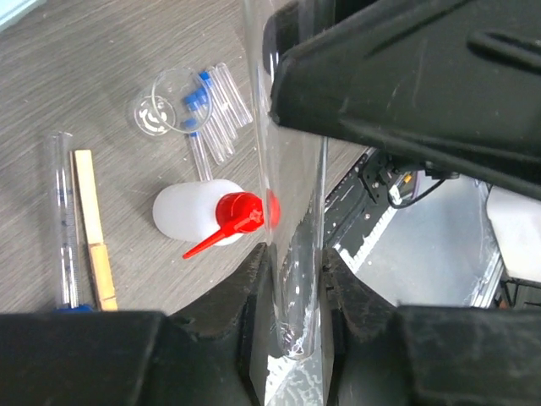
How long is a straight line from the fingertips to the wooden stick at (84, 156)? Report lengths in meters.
0.265
